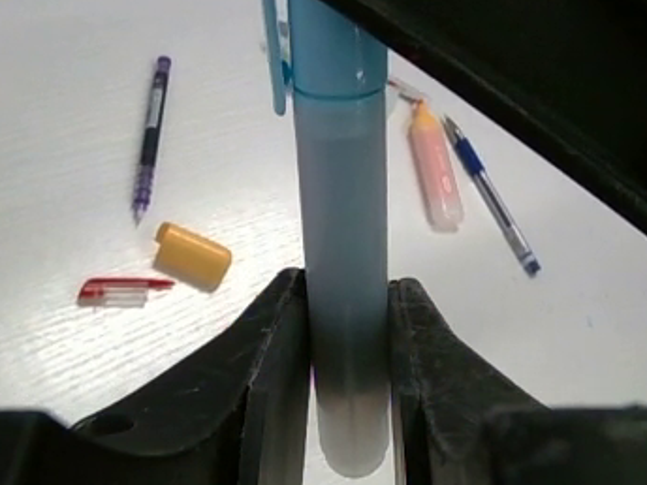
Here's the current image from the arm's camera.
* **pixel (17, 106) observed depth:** 44 cm
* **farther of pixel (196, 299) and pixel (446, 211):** pixel (446, 211)
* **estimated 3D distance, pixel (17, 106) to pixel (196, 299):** 15 cm
